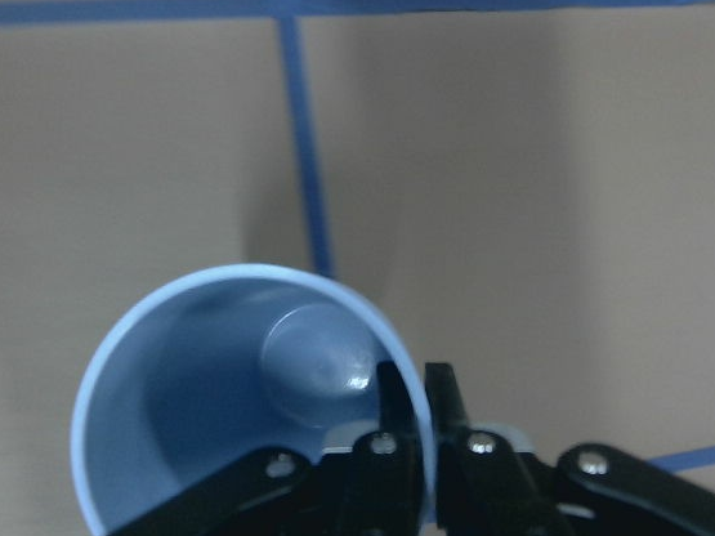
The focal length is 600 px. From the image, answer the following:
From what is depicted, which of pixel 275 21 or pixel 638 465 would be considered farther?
pixel 275 21

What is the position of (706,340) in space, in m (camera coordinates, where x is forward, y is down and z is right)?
(0.307, 0.038, 0.180)

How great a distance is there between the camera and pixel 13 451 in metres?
0.255

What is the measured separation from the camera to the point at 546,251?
28.6 centimetres

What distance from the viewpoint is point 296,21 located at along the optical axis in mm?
253

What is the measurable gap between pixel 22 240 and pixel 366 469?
0.658 feet

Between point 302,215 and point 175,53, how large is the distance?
3.30 inches

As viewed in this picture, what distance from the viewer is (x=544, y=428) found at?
0.972 ft

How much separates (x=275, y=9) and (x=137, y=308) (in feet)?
0.517

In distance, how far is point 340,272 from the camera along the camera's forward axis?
0.270 m

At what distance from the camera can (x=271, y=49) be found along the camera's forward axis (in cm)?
25.3

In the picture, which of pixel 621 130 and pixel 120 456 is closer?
pixel 120 456

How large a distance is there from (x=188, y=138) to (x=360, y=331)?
11.0 centimetres

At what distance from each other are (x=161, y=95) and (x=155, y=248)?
0.063 m

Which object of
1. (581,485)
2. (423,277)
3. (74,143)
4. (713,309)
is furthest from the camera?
(713,309)

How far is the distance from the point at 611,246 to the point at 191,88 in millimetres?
207

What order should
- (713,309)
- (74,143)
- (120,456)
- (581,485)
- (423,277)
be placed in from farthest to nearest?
(713,309) > (423,277) > (74,143) > (120,456) > (581,485)

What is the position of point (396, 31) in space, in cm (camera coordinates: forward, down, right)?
(26.1, -10.3, 1.7)

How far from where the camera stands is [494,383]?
0.289 m

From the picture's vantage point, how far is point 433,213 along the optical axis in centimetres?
27.4

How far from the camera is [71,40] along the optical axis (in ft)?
0.785

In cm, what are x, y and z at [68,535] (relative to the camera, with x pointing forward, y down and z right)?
(26.4, 11.5, -12.4)

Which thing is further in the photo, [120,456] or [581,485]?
[120,456]
